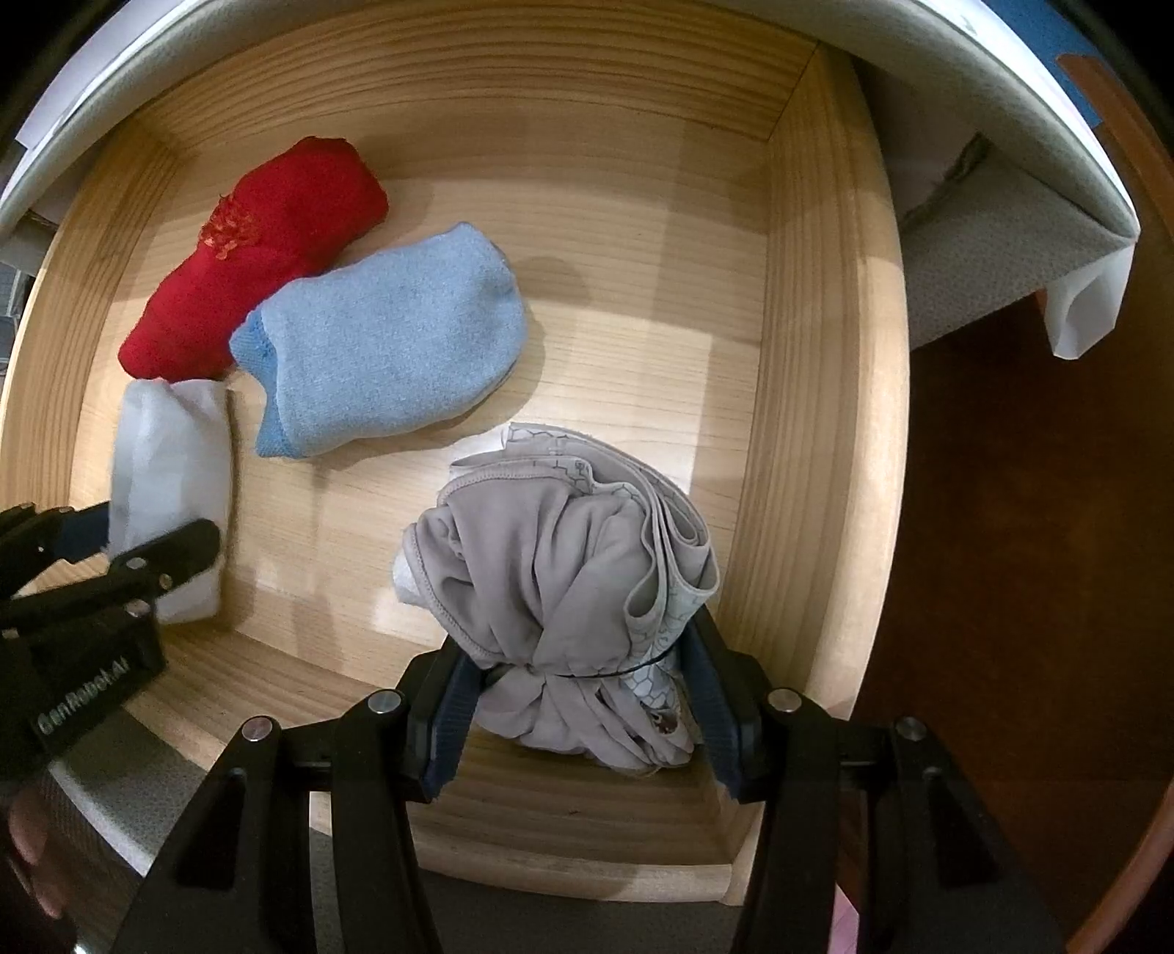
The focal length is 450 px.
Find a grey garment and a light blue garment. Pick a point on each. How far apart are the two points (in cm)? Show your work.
Grey garment: at (564, 561), depth: about 9.0 cm
Light blue garment: at (393, 343), depth: about 10.8 cm
Difference across the image: about 7.2 cm
Depth difference = 10.8 - 9.0 = 1.8 cm
Distance = sqrt(difference across the image^2 + depth difference^2) = sqrt(7.2^2 + 1.8^2) = 7.4 cm
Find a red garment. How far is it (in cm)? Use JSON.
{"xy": [287, 220], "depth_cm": 11.3}
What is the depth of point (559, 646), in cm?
8.9
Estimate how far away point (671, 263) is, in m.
0.155
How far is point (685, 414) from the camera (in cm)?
15.4
